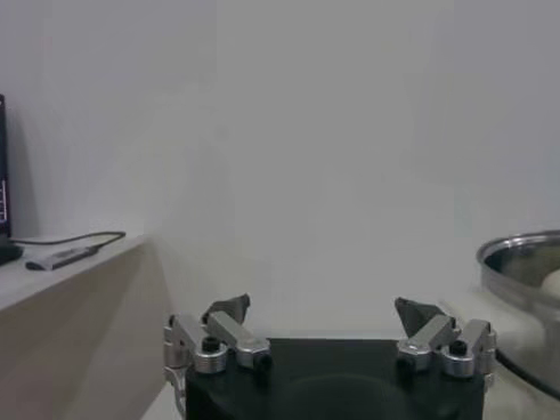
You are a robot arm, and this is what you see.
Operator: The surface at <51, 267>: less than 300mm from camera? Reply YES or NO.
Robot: NO
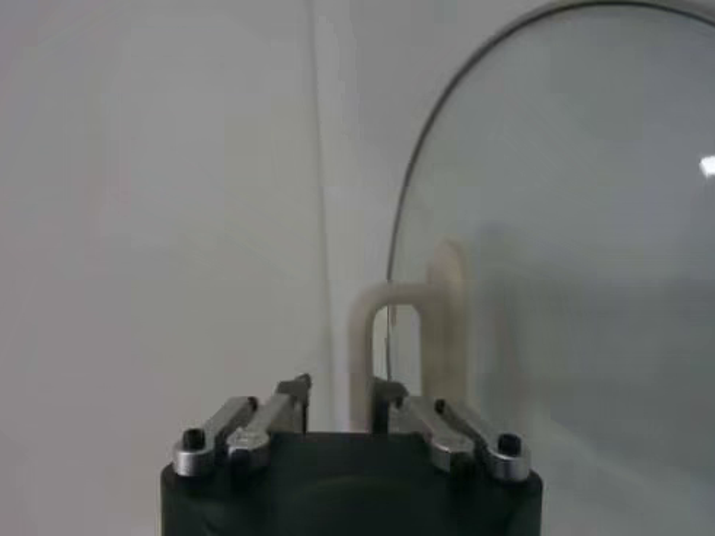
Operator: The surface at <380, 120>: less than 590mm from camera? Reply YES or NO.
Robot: YES
